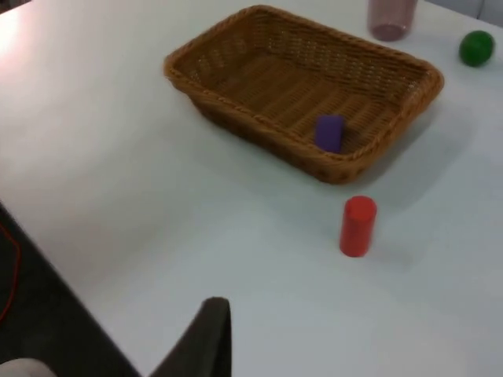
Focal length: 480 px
Estimate depth: the purple block. Use cm. Answer: 53.2
Estimate depth: the basket. Use cm. Answer: 51.9
Estimate depth: the red cylinder. Use cm. Answer: 42.4
What's the red cylinder's width (cm)? Answer: 2.7
